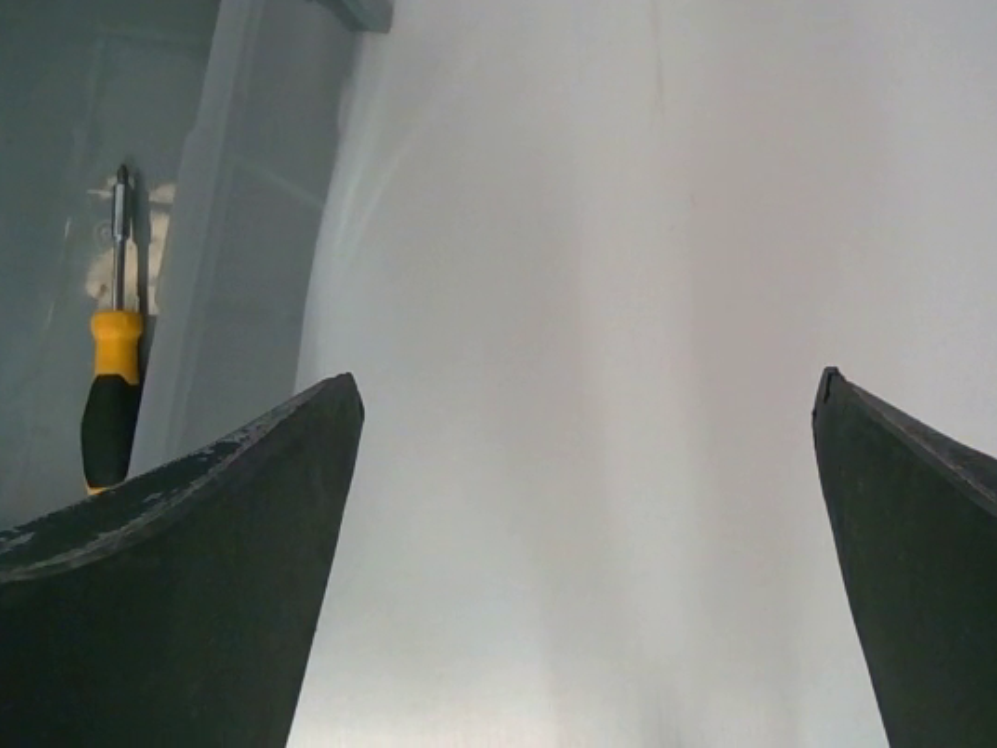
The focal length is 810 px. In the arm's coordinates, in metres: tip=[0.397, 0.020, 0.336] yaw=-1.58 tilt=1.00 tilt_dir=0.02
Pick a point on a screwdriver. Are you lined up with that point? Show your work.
Screwdriver: pixel (118, 324)
Where the gripper would land, going straight down: (606, 390)
Offset right in the image: about -0.275 m
Offset up in the image: about 0.036 m
Image right, in the arm's axes = (cos(yaw), sin(yaw)) = (cos(-1.58), sin(-1.58)) = (-0.009, -1.000)
Image up, in the arm's axes = (-sin(yaw), cos(yaw)) = (1.000, -0.009)
Move = offset right * image right + offset up * image up = -0.275 * (-0.009, -1.000) + 0.036 * (1.000, -0.009) = (0.038, 0.275) m
Goal = tip + move = (0.397, 0.020) + (0.038, 0.275) = (0.435, 0.295) m
Length of the move = sqrt(0.038^2 + 0.275^2) = 0.278 m
Lined up (within 0.02 m)? 0.278 >= 0.02, so no
